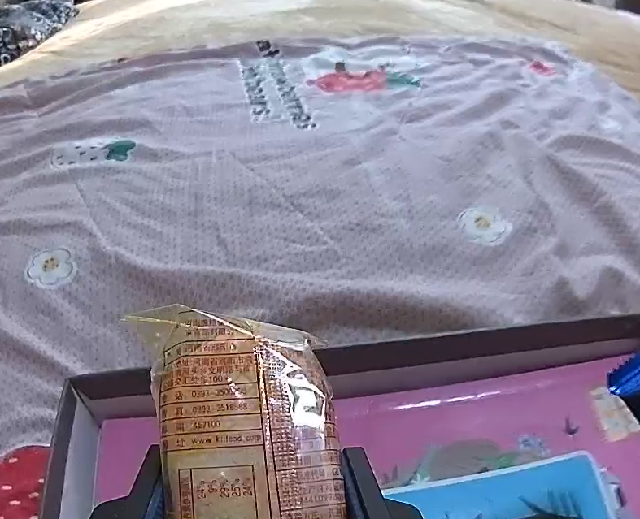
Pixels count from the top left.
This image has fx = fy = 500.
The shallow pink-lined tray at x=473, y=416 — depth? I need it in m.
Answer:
~0.216m
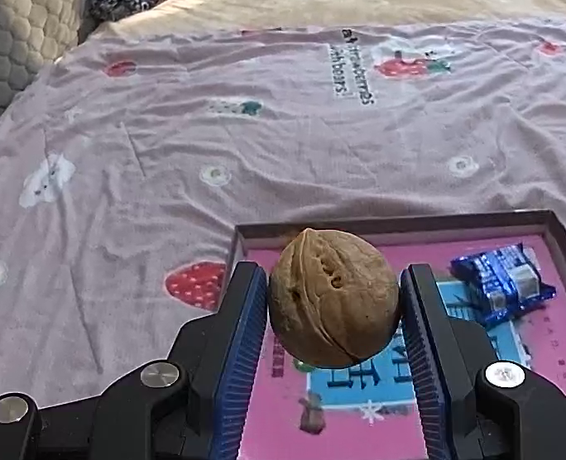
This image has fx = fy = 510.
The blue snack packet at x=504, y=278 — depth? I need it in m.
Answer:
~0.401m
